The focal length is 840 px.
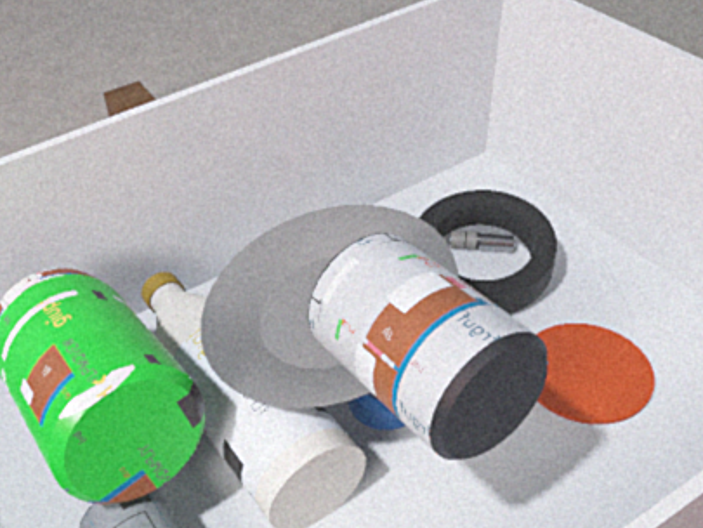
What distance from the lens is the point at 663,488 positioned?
0.525 meters

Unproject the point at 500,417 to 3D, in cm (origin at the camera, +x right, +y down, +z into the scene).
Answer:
(7.2, 7.5, 40.7)

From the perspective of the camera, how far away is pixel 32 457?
0.543 meters

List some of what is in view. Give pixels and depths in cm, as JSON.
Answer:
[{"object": "can", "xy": [427, 346], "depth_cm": 38.7}, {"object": "coaster", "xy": [594, 374], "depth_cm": 58.8}, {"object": "jar", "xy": [94, 386], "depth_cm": 41.1}]

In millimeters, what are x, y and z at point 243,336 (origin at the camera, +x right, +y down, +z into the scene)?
(-69, 46, 529)

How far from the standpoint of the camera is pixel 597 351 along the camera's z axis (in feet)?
1.981

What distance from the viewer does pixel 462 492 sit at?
1.715 feet

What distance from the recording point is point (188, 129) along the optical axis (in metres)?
0.578

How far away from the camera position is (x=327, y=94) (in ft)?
2.092

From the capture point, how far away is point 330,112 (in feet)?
2.131

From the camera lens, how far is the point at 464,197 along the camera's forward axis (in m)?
0.679
